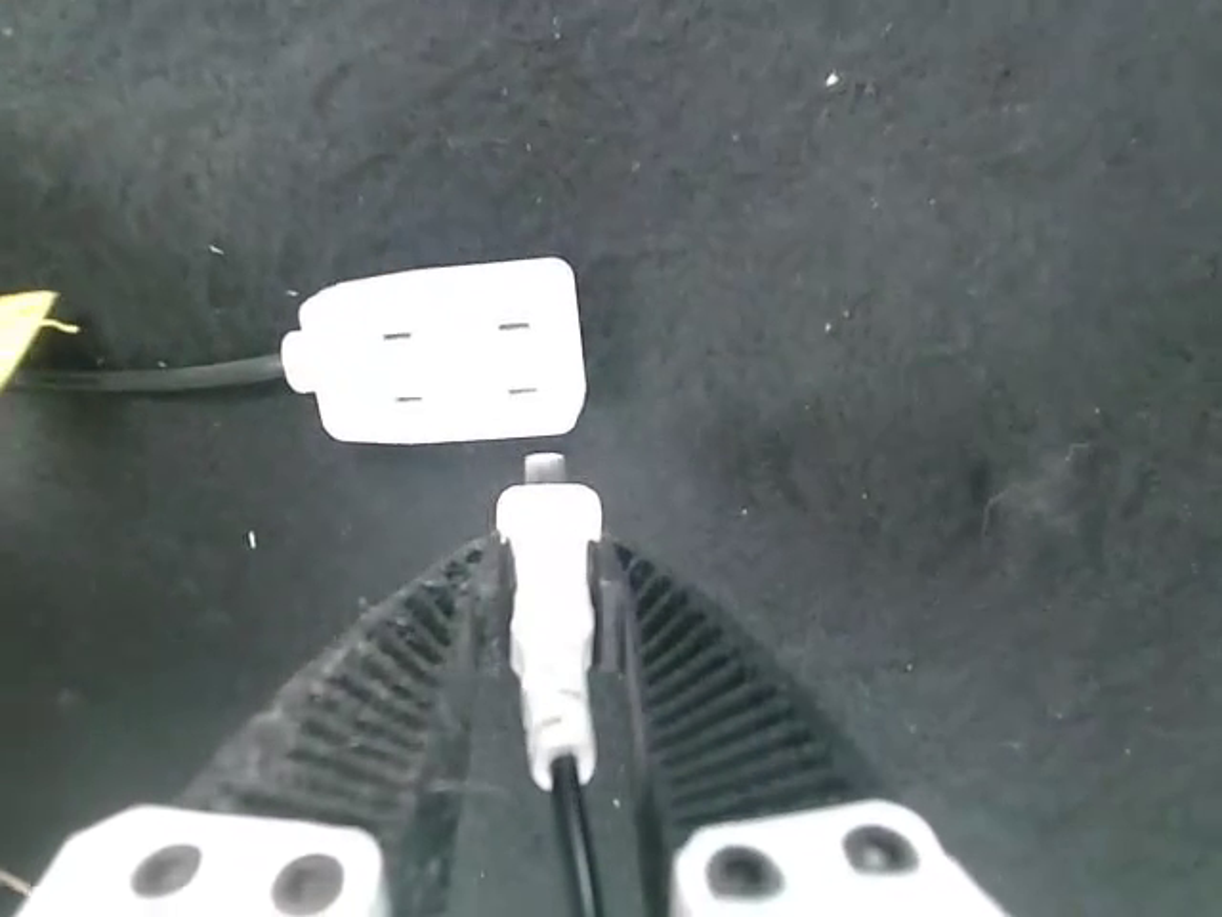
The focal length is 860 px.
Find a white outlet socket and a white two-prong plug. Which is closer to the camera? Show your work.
White outlet socket: at (443, 352), depth ≈ 15.7 cm
White two-prong plug: at (548, 623), depth ≈ 12.2 cm
Comparison: 12.2 < 15.7
Closer: white two-prong plug
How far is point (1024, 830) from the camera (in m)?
0.21
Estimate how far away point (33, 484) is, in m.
0.18
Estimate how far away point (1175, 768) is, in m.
0.21
